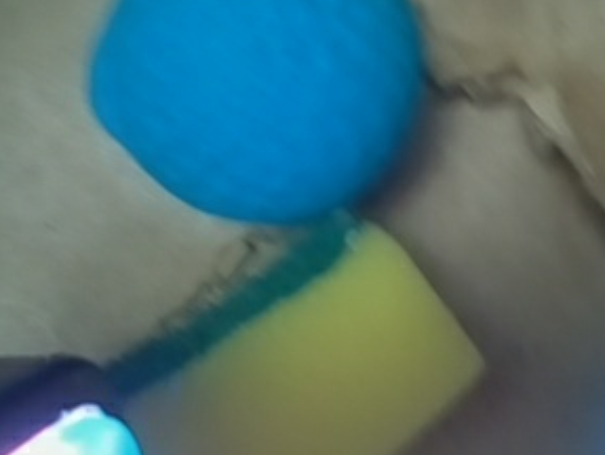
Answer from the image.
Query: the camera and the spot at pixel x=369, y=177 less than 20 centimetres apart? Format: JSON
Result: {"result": true}
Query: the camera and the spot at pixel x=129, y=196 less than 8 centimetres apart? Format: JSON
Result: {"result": false}
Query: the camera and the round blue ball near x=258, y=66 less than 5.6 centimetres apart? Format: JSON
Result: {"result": false}
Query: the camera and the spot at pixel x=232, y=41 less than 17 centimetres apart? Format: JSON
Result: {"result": true}
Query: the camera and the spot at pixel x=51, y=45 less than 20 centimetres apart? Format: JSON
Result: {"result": true}
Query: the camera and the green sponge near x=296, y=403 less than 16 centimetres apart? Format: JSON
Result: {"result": true}
